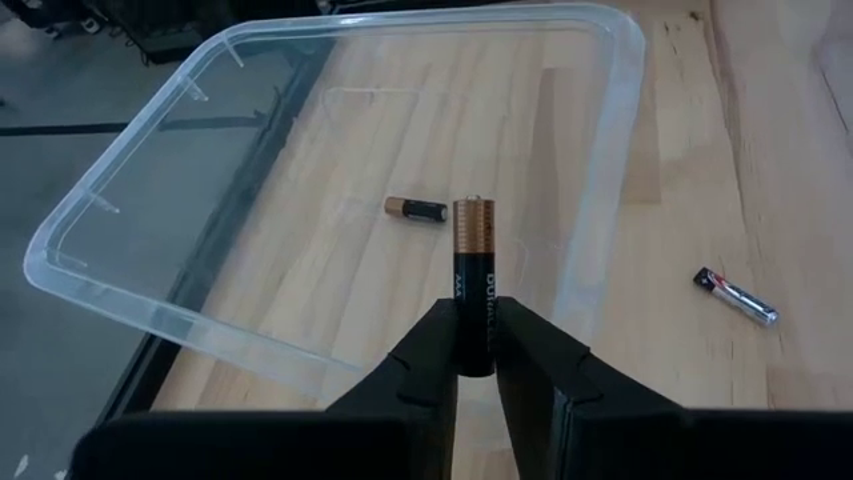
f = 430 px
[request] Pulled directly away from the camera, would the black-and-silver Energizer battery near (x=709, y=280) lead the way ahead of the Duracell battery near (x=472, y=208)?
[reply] yes
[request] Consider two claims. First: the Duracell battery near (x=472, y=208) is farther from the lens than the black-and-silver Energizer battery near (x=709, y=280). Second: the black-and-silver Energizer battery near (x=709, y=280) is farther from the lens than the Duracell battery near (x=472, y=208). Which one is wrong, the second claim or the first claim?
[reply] the first claim
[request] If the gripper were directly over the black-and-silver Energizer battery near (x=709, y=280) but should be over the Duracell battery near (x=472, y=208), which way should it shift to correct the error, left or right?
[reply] left
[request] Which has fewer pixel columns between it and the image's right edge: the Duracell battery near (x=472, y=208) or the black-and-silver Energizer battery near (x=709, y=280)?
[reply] the black-and-silver Energizer battery
